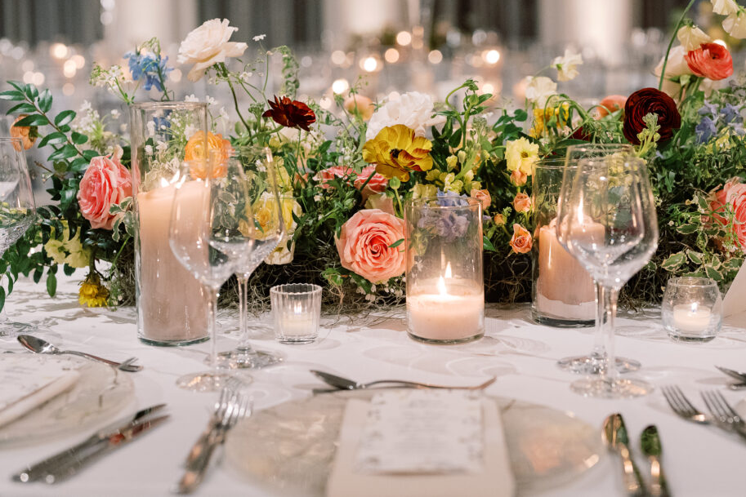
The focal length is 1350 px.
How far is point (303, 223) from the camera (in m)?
1.536
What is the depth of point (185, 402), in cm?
123.9
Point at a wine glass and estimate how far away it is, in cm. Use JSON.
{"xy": [609, 245], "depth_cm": 124.9}
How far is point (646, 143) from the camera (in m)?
1.477
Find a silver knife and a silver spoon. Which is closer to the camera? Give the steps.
Silver knife: pixel (82, 446), depth: about 113.0 cm
Silver spoon: pixel (357, 386), depth: about 126.2 cm
Comparison: 113.0 < 126.2
Closer: silver knife
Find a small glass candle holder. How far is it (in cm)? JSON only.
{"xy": [444, 268], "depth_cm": 144.4}
